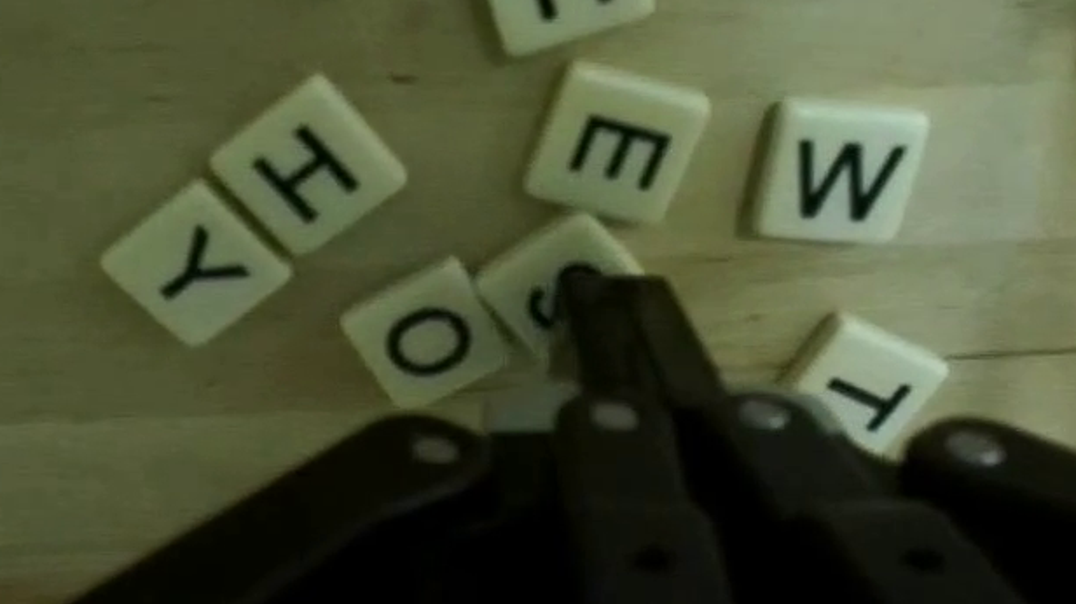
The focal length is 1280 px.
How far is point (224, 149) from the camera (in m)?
0.164
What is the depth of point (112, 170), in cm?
16.8
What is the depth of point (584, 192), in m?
0.166
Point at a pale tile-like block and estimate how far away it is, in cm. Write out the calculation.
Pixel: (191, 259)
Edge pixels: (149, 219), (241, 314)
Apparent size = √((241 − 149)² + (314 − 219)²) = 132 px
True size ≈ 1.8 cm
Distance = focal length × true size / apparent size = 1280 × 1.8 / 132 = 17.5 cm
